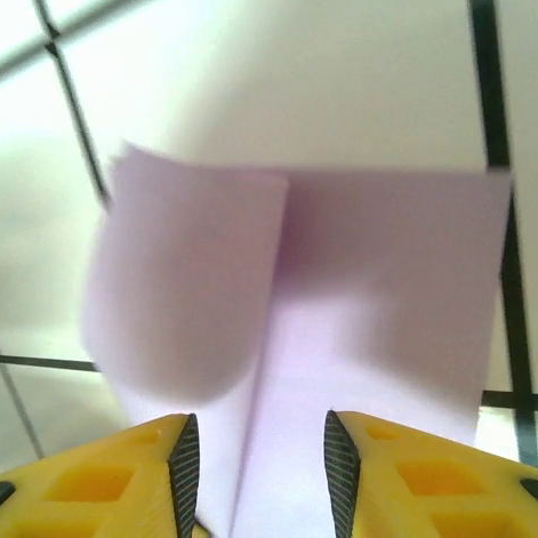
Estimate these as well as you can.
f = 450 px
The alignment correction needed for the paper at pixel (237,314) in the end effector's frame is 0.6 centimetres left and 0.9 centimetres up.
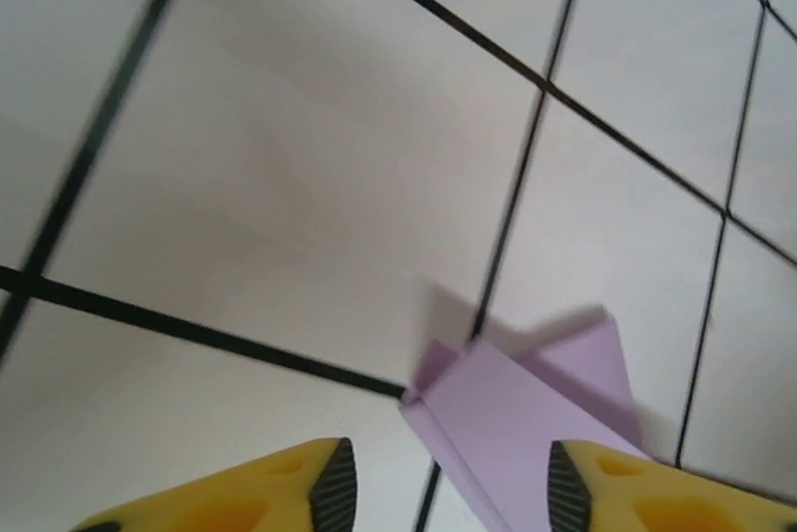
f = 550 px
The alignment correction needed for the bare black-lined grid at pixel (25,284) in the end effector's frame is 7.9 centimetres left and 2.4 centimetres up.
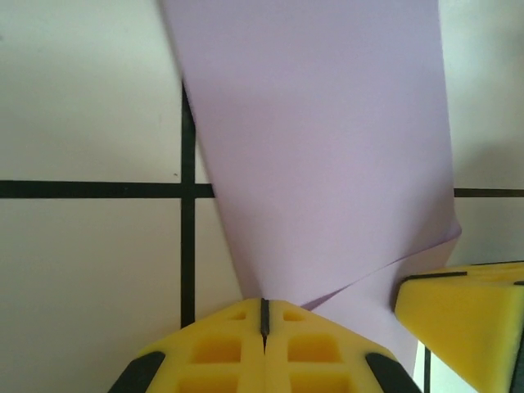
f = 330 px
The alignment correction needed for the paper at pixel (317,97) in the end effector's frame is 1.7 centimetres right and 5.5 centimetres up.
